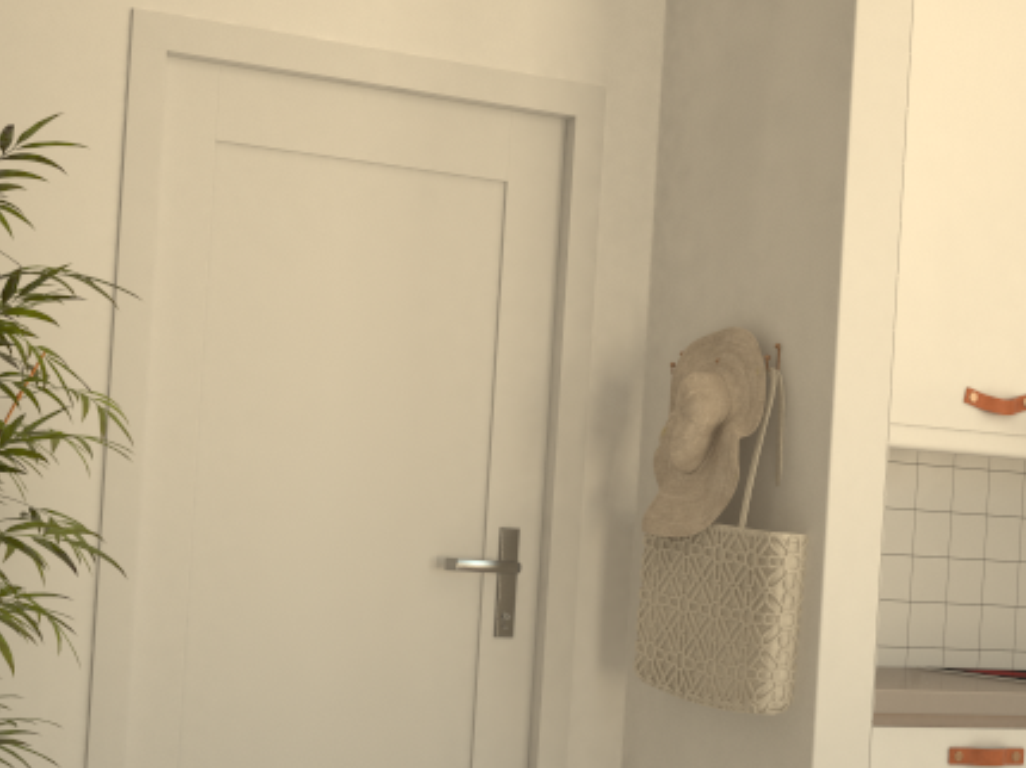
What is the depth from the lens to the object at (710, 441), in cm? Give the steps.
Edge pixels: (731, 329), (693, 534)
Real size parallel to the image plane ≈ 38.0 cm
Size in the image = √((731 − 693)² + (534 − 329)²) = 208 px
Focal length ≈ 2120 px
Depth = focal length × real size ÷ size in the image = 2120 × 38.0 ÷ 208 = 387.3 cm
